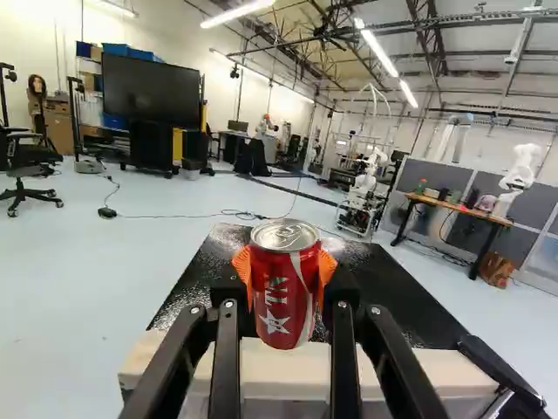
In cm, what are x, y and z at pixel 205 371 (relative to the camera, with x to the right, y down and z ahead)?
(-8.6, 15.9, 21.8)

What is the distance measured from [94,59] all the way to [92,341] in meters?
4.40

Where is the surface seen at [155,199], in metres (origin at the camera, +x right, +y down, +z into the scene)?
(-1.749, -0.270, 2.758)

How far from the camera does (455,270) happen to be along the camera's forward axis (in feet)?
8.38

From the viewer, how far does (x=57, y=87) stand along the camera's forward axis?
3845 millimetres

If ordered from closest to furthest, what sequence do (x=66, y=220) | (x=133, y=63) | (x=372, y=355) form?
(x=372, y=355)
(x=66, y=220)
(x=133, y=63)

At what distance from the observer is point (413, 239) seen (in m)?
3.26

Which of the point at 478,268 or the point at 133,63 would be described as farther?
the point at 133,63

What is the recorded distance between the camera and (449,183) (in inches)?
109.25

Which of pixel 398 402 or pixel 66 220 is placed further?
pixel 66 220

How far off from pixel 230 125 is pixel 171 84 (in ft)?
12.65

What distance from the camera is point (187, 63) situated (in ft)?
17.43

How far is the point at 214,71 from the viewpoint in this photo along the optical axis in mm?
5836

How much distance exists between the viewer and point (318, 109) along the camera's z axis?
7.50 metres

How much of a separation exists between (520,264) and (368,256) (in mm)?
3429

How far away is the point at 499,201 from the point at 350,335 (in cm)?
318.2

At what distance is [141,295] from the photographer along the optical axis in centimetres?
125.4

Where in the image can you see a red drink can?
(283,301)
